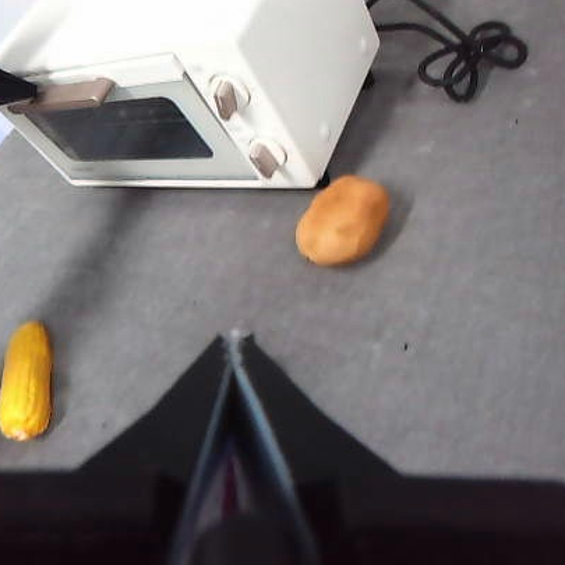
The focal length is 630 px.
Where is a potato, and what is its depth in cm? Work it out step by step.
Location: (336, 230)
Endpoints: (316, 263), (370, 181)
Span in pixels = √((370 - 316)² + (263 - 181)²) = 98 px
Real span ≈ 8.2 cm
Distance = focal length × real span / span in pixels = 630 × 8.2 / 98 = 52.7 cm
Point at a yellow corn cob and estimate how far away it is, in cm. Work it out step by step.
Location: (24, 398)
Endpoints: (2, 380), (49, 380)
Span in pixels = 49 - 2 = 47 px
Real span ≈ 4.5 cm
Distance = focal length × real span / span in pixels = 630 × 4.5 / 47 = 60.3 cm
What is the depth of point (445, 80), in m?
0.576
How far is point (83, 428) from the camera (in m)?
0.577
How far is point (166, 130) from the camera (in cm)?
61.2
